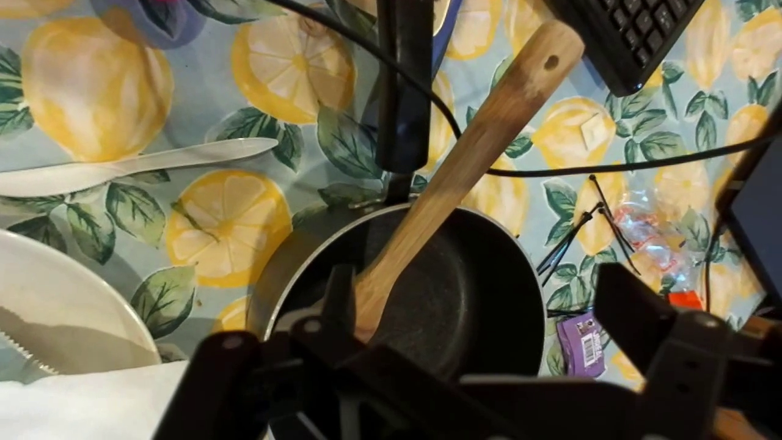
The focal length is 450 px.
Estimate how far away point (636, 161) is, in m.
0.429
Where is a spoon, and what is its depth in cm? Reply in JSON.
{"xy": [464, 165], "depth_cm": 22.5}
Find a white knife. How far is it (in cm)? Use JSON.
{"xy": [135, 168], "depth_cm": 25.8}
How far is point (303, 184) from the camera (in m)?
0.302
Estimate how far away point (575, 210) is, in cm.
40.8
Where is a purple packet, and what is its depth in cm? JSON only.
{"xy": [580, 344], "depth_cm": 42.2}
